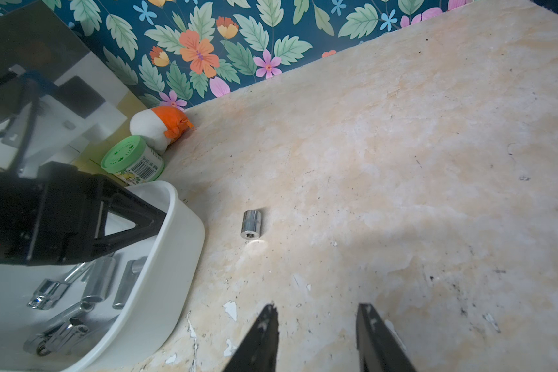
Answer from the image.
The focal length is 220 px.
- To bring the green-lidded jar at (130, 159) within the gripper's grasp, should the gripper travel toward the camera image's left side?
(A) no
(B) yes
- (B)
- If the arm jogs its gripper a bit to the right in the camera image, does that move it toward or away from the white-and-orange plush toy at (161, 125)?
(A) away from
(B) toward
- (A)
